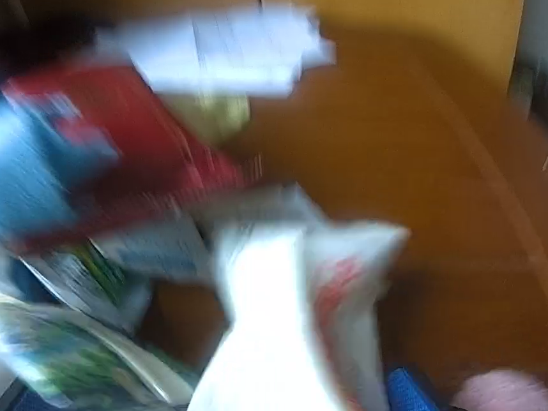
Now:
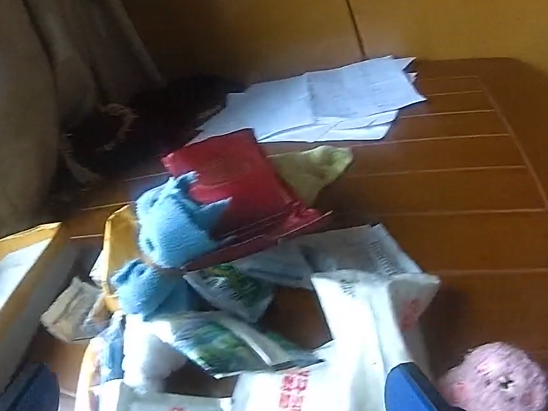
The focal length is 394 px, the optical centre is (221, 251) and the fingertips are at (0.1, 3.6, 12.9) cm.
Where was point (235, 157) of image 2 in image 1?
[108, 87]
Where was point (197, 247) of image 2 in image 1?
[42, 203]
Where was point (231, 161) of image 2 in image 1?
[102, 92]
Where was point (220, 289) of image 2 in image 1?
[76, 281]
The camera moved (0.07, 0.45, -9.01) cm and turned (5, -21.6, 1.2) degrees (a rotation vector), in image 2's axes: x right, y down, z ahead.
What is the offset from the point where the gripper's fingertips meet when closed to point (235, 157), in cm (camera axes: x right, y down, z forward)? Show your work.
Match in image 1: (108, 87)
Lens distortion: too large to triangulate
Depth by eye ≈ 28.8 cm
Right of the camera = (x - centre x) × depth / focal length = (235 - 221) × 28.8 / 394 = 1.0 cm
Down from the camera = (y - centre y) × depth / focal length = (157 - 251) × 28.8 / 394 = -6.9 cm
From the fingertips = (right, down, depth) - fingertips = (1.0, -6.9, 28.8) - (0.1, 3.6, 12.9) = (0.9, -10.5, 15.9) cm
If I closed now, would that point be between the fingertips? no
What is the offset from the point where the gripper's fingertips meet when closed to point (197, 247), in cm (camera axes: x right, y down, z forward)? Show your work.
Match in image 1: (42, 203)
Lens distortion: too large to triangulate
Depth by eye ≈ 20.8 cm
Right of the camera = (x - centre x) × depth / focal length = (197 - 221) × 20.8 / 394 = -1.3 cm
Down from the camera = (y - centre y) × depth / focal length = (247 - 251) × 20.8 / 394 = -0.2 cm
From the fingertips = (right, down, depth) - fingertips = (-1.3, -0.2, 20.8) - (0.1, 3.6, 12.9) = (-1.4, -3.8, 7.9) cm
If I closed now, would that point be between the fingertips? no
